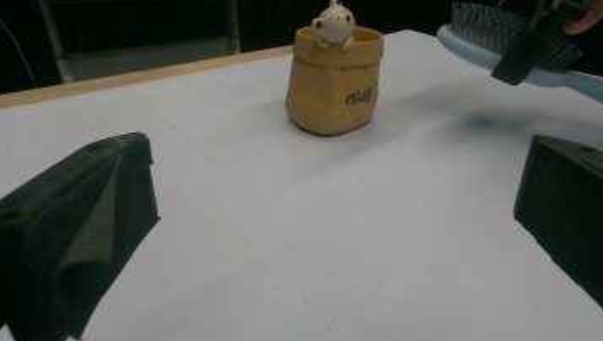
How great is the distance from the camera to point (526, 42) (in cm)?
26.3

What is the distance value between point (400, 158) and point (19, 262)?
0.870 ft

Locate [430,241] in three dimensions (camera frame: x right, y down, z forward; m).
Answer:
(0.076, 0.041, 0.210)

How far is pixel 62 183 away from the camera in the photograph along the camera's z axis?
62 millimetres

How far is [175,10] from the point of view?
1.711 metres

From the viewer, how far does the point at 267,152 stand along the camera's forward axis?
0.961ft

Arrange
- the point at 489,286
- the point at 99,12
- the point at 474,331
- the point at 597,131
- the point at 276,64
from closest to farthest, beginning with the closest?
the point at 474,331 → the point at 489,286 → the point at 597,131 → the point at 276,64 → the point at 99,12

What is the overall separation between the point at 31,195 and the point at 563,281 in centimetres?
22.8

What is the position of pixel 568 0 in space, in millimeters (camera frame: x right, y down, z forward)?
(182, -116, 238)

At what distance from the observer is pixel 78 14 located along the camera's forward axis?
4.865 ft

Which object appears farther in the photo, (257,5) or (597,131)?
(257,5)

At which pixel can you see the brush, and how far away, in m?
(506, 39), 0.300 m

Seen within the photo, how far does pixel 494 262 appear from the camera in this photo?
0.196 meters

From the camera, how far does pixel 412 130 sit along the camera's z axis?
335 mm

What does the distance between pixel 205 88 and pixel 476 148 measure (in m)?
0.286

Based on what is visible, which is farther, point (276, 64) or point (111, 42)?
point (111, 42)

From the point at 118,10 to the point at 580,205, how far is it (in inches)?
73.28

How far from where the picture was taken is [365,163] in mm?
281
